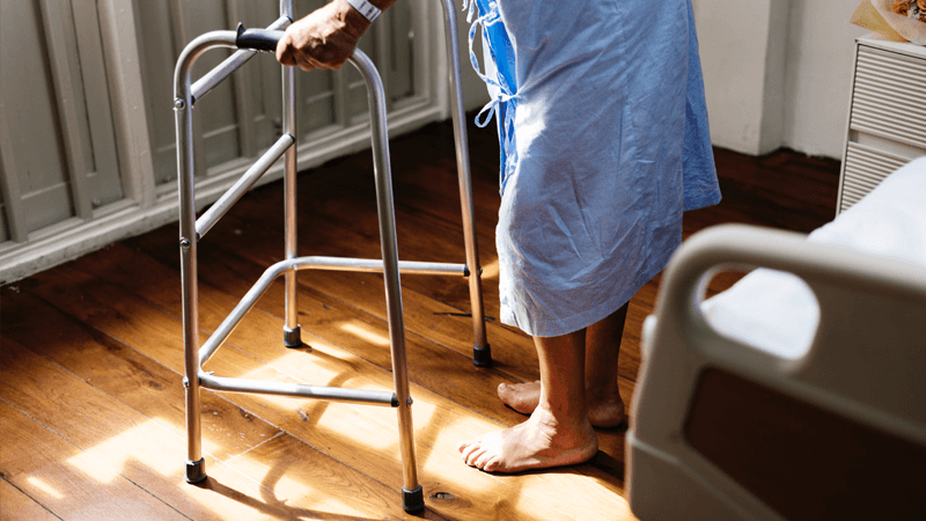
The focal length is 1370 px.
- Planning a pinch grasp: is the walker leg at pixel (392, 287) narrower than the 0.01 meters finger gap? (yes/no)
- no
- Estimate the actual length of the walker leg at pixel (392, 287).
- ~0.74 meters
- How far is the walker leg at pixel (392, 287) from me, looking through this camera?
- ~2.23 meters
